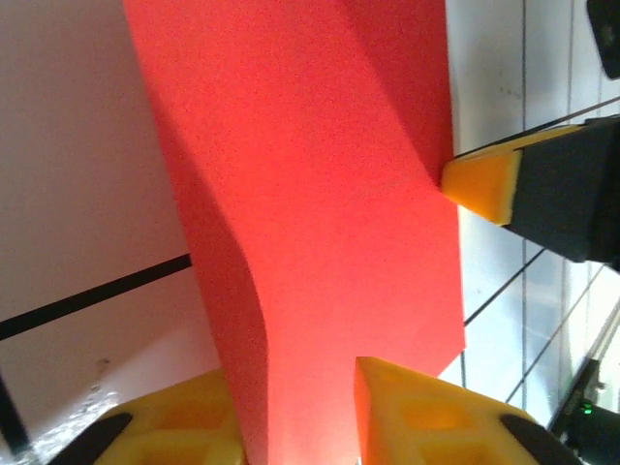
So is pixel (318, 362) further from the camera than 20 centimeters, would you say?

No

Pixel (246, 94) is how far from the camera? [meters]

0.11 meters

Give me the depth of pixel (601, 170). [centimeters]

15 centimeters

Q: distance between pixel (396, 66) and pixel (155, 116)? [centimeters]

11 centimeters

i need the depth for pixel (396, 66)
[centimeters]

16 centimeters

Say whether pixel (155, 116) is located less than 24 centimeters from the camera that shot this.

Yes

